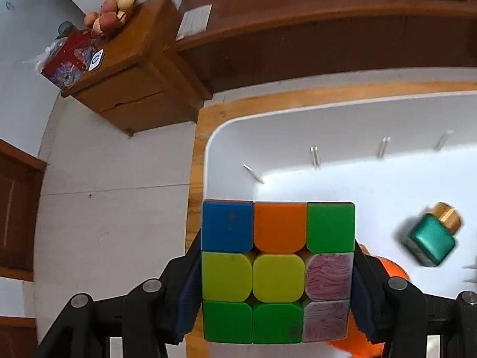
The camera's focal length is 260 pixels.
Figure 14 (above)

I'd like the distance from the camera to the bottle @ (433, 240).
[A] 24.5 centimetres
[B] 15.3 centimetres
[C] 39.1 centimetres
B
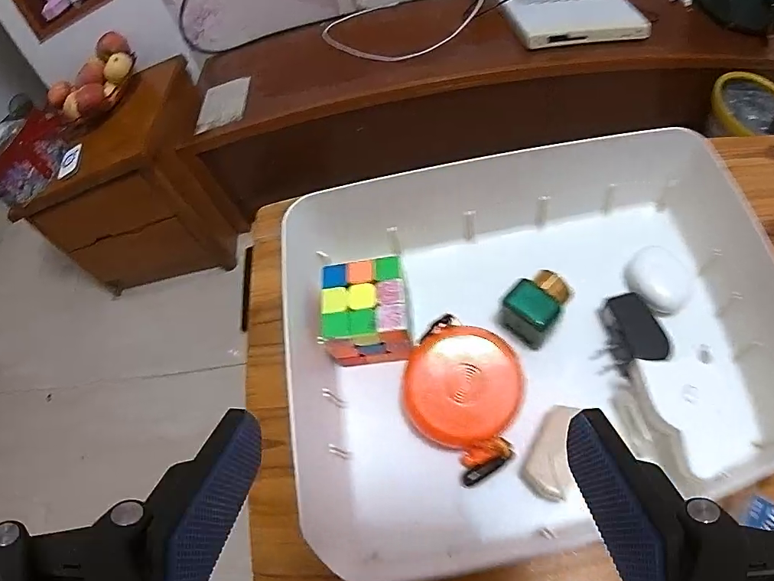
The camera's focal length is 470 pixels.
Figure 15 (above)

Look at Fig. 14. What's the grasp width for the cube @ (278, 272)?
1.8 centimetres
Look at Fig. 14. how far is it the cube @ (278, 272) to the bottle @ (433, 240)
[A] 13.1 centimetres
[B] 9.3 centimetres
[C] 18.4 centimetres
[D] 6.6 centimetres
A
